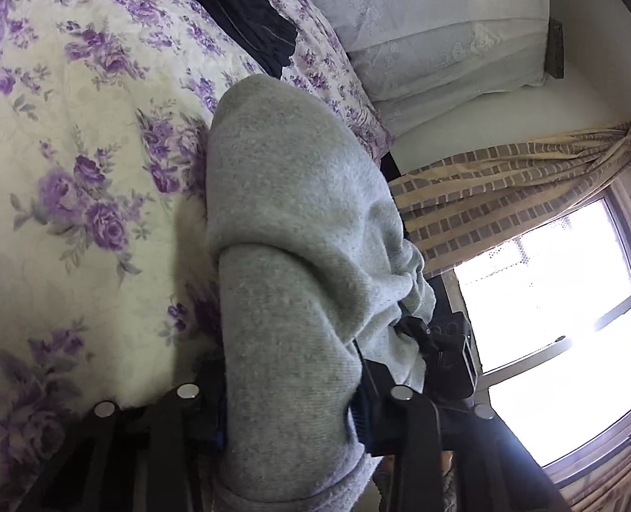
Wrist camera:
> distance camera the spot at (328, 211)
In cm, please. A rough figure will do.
11 cm
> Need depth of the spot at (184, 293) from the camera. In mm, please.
114 mm
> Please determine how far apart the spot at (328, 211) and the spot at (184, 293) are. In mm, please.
71 mm
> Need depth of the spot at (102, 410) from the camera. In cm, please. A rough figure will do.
6 cm
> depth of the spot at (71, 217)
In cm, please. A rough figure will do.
7 cm
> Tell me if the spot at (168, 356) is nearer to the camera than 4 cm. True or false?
false
